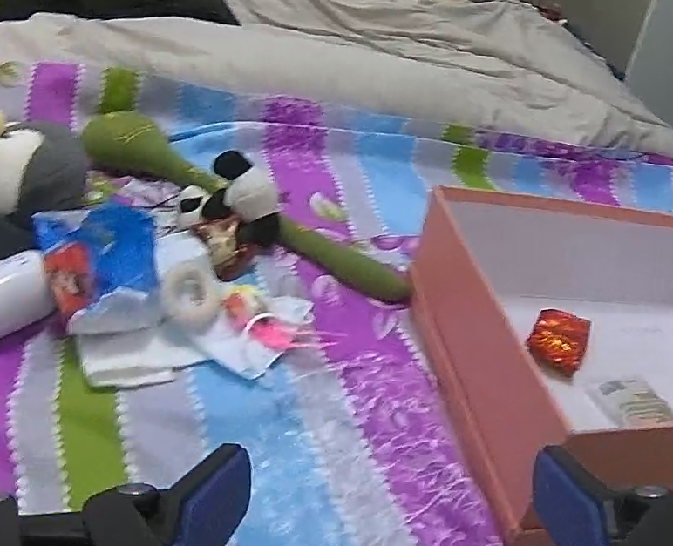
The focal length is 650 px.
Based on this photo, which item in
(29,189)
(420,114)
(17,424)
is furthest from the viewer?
(420,114)

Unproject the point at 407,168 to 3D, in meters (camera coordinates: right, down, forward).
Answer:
(0.093, -0.140, 0.862)

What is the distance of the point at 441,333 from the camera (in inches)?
21.45

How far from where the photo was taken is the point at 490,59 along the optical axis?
115.2 centimetres

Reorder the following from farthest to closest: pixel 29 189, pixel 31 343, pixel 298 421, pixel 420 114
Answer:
pixel 420 114 → pixel 29 189 → pixel 31 343 → pixel 298 421

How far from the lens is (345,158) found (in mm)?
849

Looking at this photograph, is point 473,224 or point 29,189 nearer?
point 29,189

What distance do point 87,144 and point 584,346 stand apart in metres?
0.604

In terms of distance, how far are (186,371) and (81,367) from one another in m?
0.085

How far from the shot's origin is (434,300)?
56.3 centimetres

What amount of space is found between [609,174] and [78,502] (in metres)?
0.871

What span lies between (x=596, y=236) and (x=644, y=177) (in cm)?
40.0

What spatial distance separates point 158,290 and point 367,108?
48.8 cm

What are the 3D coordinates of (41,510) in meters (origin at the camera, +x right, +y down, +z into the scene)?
(-0.192, 0.148, 0.370)

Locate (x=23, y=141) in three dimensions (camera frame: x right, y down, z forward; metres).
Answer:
(-0.301, -0.128, 0.567)

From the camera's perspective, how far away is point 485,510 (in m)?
0.414

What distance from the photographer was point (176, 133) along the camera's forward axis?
0.818 metres

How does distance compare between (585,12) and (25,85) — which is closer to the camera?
(25,85)

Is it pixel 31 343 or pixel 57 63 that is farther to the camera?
pixel 57 63

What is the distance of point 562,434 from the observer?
1.120ft

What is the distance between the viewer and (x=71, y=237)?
55.0cm

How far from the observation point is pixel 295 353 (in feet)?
1.804

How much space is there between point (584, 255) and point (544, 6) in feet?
6.104
